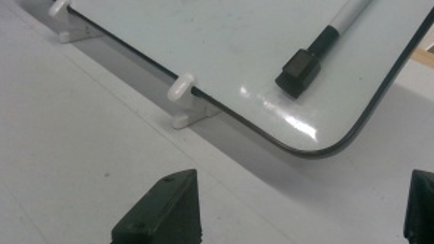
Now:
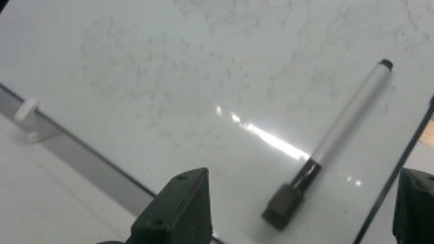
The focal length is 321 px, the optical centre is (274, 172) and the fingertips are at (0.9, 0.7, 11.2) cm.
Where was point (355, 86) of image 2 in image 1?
out of view
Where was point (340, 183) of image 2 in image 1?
[357, 51]
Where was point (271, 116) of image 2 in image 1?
out of view
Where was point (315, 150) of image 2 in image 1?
[334, 18]
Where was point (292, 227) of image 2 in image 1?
[305, 95]
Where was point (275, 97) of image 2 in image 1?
out of view
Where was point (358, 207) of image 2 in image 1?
[373, 75]
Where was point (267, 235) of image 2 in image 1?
[279, 104]
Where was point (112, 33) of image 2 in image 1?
out of view
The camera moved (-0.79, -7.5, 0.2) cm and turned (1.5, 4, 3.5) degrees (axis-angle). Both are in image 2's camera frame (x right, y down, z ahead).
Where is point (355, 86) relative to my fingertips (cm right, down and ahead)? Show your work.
Match in image 1: out of view, so can't triangulate
Depth by eye ≈ 20.1 cm
Right of the camera = (x − centre x) × depth ÷ focal length = (355 − 274) × 20.1 ÷ 321 = 5.1 cm
Down from the camera = (y − centre y) × depth ÷ focal length = (86 − 172) × 20.1 ÷ 321 = -5.4 cm
From the fingertips = (right, down, depth) − fingertips = (5.1, -5.4, 20.1) − (0.9, 0.7, 11.2) = (4.2, -6.1, 8.9) cm
Between the fingers? no
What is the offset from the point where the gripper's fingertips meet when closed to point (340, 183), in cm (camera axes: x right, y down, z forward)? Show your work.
Match in image 1: (357, 51)
Lens distortion: small
With the camera's turn undone = (357, 51) rotated by (-1.5, -4, -3.5) degrees = (326, 58)
Parallax in y = 58 − 183 = -125 px
Pixels from centre = 58 − 172 = -114 px
Depth = (focal length × move down − pixels from centre × move ahead) ÷ parallax = (321 × (-7.5) − (-114) × 0.2) ÷ (-125) = (-2407.5 − (-22.8)) ÷ (-125) = -2384.7 ÷ (-125) = 19.1 cm
Right of the camera = (x − centre x) × depth ÷ focal length = (340 − 274) × 19.1 ÷ 321 = 3.9 cm
Down from the camera = (y − centre y) × depth ÷ focal length = (183 − 172) × 19.1 ÷ 321 = 0.7 cm
From the fingertips = (right, down, depth) − fingertips = (3.9, 0.7, 19.1) − (0.9, 0.7, 11.2) = (3.0, 0.0, 7.9) cm
Between the fingers? no
